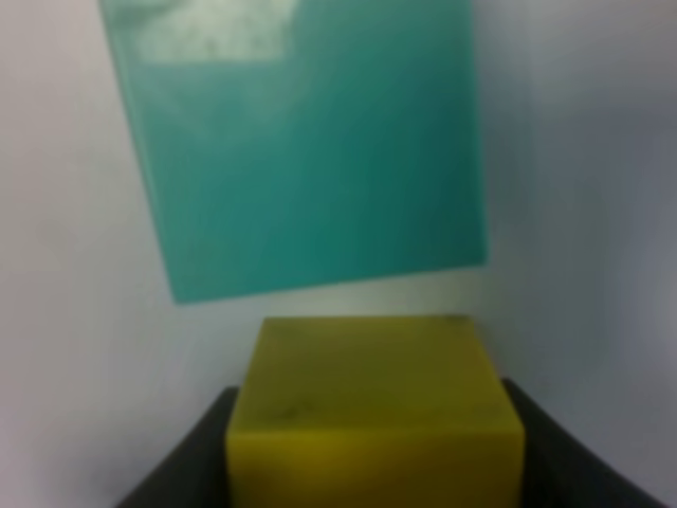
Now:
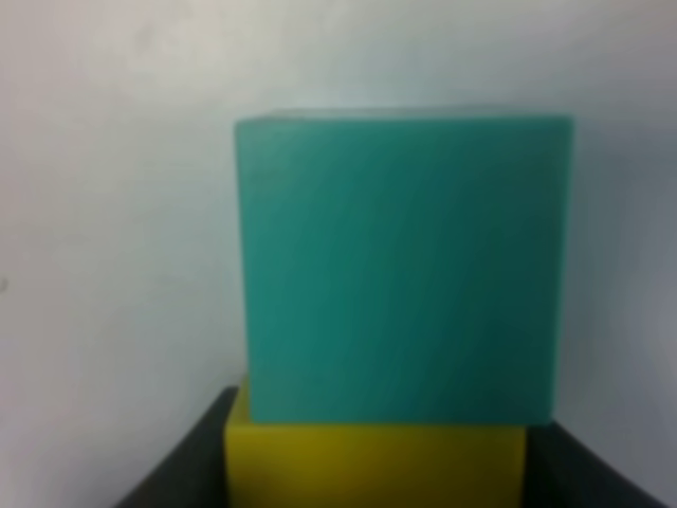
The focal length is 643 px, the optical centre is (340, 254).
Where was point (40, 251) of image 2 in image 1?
out of view
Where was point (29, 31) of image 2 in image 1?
out of view
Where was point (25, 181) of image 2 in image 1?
out of view
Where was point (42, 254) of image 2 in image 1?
out of view
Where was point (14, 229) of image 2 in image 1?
out of view
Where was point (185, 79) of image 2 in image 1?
out of view
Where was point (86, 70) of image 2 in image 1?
out of view
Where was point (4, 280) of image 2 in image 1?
out of view
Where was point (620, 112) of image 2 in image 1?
out of view
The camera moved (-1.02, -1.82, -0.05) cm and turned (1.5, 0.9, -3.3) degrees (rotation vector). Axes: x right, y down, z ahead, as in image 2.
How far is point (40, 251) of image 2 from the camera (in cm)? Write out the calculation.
In image 1: out of view, so can't triangulate
Depth ≈ 12.5 cm
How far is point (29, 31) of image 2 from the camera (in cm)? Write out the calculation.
In image 1: out of view, so can't triangulate
Depth ≈ 11.6 cm
